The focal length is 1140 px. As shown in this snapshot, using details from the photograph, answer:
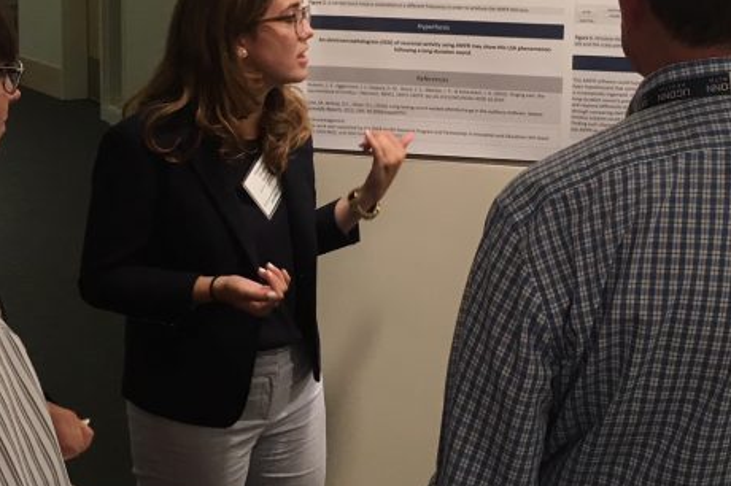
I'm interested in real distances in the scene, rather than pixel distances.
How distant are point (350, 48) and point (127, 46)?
5811 mm

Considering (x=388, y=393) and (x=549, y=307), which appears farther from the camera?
(x=388, y=393)

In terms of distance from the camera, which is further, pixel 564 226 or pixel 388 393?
pixel 388 393

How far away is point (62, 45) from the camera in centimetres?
939

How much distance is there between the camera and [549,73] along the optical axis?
8.20 feet

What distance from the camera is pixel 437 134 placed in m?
2.57

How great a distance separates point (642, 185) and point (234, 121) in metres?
1.11

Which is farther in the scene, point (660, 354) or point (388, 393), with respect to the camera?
point (388, 393)

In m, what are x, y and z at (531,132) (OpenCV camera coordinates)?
(0.37, -0.25, 2.54)

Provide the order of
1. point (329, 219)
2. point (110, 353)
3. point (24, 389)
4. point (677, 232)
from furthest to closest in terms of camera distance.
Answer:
1. point (110, 353)
2. point (329, 219)
3. point (677, 232)
4. point (24, 389)

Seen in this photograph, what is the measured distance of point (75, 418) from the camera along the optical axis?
5.14 feet

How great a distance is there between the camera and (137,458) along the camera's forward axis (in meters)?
2.21

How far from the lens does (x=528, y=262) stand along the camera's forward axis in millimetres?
1193

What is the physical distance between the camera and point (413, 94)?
8.41ft

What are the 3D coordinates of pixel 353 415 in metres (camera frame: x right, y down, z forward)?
(-0.03, 0.41, 2.74)

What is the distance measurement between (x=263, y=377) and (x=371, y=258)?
1.89 feet

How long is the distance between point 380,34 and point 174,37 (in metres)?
0.55

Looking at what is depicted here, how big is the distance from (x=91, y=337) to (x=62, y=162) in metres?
2.90

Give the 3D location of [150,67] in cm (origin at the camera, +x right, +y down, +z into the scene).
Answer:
(-149, -122, 787)

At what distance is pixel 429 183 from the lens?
2.60 m

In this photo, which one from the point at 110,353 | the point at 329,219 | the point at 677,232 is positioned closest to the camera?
the point at 677,232

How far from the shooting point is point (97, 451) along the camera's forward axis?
4.05 m

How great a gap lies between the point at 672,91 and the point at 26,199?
20.3ft
